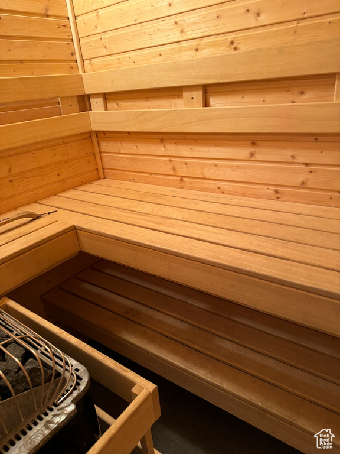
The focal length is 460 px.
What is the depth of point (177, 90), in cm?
227.4
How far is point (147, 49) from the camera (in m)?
2.313
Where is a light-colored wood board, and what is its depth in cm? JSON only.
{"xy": [211, 345], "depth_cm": 187.4}
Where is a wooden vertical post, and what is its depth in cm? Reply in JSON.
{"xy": [337, 88], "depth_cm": 182.1}
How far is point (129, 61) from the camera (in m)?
2.406
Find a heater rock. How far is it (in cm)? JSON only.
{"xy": [36, 372], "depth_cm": 138.7}
